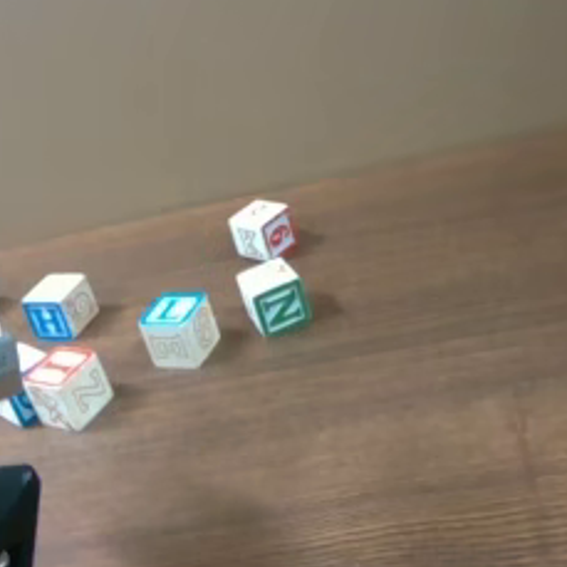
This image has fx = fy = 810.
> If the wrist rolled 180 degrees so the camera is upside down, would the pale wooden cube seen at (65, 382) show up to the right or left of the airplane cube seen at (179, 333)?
right
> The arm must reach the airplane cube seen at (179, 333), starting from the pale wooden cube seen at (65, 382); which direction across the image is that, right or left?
right
